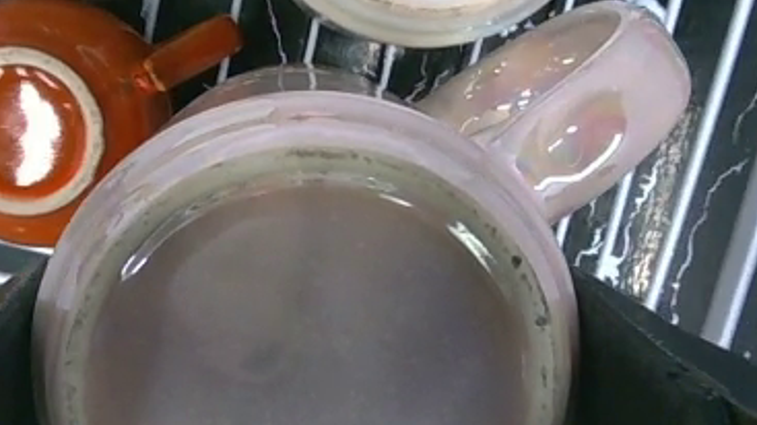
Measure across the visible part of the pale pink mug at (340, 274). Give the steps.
True size ≈ 7.3 cm
Opposite edges: (99, 185), (573, 360)
Size in the image = √((573 - 99)² + (360 - 185)²) = 505 px
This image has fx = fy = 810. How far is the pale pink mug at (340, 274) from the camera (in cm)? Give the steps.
Depth = focal length · true size / size in the image = 810 · 7.3 / 505 = 11.7 cm
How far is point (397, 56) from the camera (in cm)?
31.7
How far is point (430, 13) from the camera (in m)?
0.181
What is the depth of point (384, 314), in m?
0.113
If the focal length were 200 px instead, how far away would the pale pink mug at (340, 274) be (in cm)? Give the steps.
Depth = focal length · true size / size in the image = 200 · 7.3 / 505 = 2.9 cm
